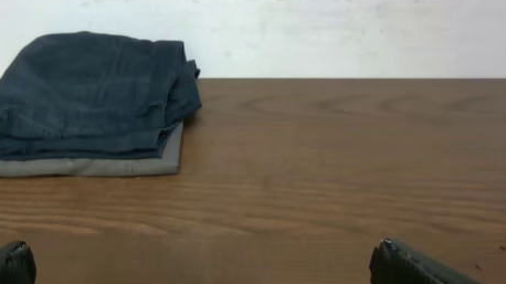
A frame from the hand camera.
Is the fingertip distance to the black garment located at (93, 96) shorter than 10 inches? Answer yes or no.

no

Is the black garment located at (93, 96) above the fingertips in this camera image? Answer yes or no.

yes

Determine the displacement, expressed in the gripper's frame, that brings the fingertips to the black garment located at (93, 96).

left 5.5 inches / down 3.4 inches / forward 13.9 inches

